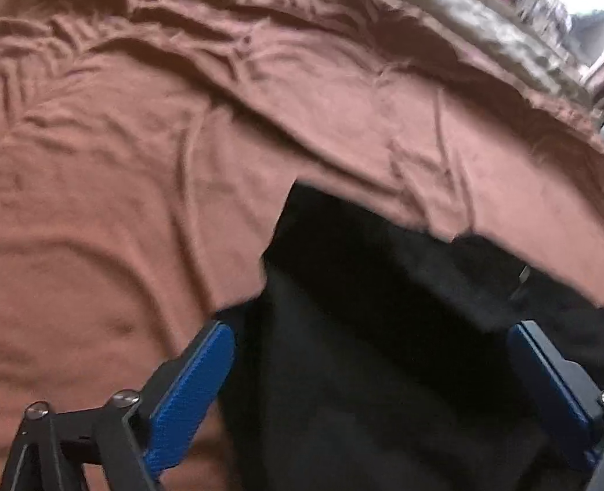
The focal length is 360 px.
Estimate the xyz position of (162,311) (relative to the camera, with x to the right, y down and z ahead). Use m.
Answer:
(-0.090, 0.042, 0.214)

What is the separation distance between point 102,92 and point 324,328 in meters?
0.302

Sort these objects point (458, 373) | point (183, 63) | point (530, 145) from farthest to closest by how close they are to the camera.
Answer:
1. point (530, 145)
2. point (183, 63)
3. point (458, 373)

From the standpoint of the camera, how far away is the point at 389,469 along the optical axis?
0.194m

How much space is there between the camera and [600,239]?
0.586 metres

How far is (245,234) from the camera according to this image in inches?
11.02

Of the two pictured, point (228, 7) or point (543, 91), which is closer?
point (228, 7)

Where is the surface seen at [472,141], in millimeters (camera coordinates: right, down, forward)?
(285, -176, 540)

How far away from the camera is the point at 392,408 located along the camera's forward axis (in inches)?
8.77

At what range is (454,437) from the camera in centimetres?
21.9

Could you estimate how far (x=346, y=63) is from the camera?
0.519 m

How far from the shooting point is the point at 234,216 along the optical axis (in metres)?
0.285

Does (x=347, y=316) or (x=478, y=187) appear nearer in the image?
(x=347, y=316)

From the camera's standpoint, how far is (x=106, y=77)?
1.003 feet

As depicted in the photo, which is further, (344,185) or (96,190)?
(344,185)

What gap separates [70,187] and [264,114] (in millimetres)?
209

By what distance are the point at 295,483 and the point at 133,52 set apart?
433 millimetres

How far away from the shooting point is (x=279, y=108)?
38.9 cm

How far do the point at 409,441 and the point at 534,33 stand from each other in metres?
1.799

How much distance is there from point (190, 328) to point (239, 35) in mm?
403

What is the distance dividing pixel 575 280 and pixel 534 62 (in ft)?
2.601

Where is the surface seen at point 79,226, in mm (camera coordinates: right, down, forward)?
(-160, -10, 220)

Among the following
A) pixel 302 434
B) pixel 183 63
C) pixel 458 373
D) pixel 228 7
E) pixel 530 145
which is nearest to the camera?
pixel 302 434
